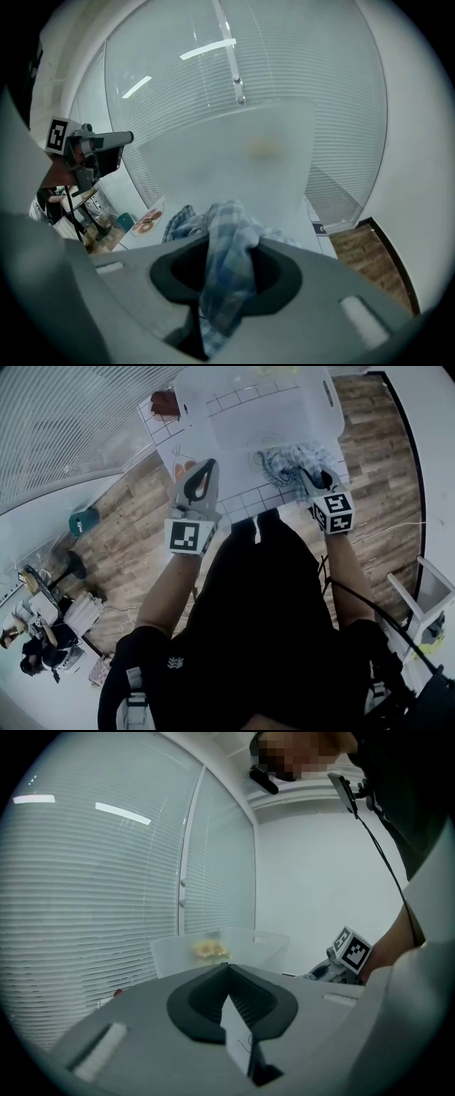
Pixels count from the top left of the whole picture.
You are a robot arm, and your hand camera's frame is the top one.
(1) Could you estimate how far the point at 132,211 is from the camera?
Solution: 109.9 cm
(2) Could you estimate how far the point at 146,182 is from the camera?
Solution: 82.8 cm
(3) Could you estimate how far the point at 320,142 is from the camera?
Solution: 47.2 cm
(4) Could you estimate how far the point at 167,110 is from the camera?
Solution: 53.2 cm
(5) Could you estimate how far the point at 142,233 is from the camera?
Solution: 27.3 cm
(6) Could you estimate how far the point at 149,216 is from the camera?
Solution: 34.9 cm
